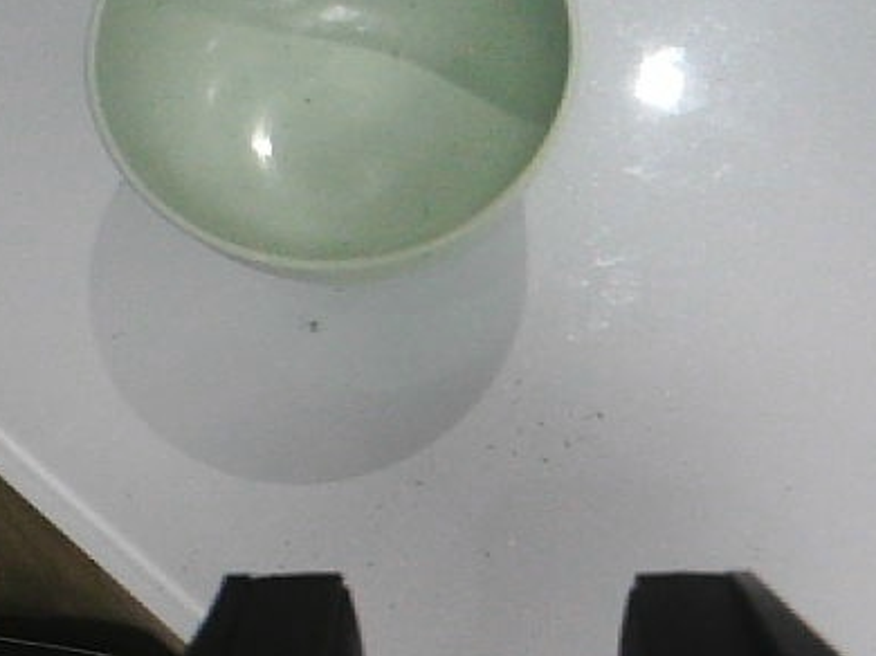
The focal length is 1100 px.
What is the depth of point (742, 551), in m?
0.32
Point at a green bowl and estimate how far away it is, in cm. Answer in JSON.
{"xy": [329, 50], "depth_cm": 37.0}
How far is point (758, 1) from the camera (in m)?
0.38
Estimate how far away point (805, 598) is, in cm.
31.6
